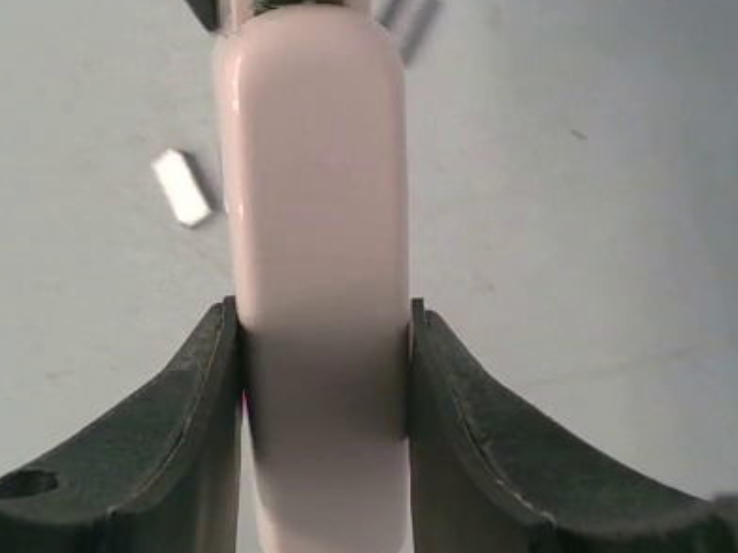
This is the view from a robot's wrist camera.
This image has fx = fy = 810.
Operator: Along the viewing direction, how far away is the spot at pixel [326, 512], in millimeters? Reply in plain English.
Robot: The camera sees the spot at pixel [326, 512] at a depth of 138 mm.
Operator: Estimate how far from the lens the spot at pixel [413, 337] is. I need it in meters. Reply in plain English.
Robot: The spot at pixel [413, 337] appears at a camera distance of 0.128 m.
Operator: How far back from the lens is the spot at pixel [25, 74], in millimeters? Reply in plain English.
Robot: The spot at pixel [25, 74] is at a depth of 316 mm.
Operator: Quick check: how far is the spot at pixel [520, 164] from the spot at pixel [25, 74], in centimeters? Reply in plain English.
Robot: The estimated distance from the spot at pixel [25, 74] to the spot at pixel [520, 164] is 19.9 cm.
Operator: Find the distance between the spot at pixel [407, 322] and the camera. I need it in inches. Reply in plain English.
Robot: From the viewpoint of this photo, the spot at pixel [407, 322] is 5.2 in away.
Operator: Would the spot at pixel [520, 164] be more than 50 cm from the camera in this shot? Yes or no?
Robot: no
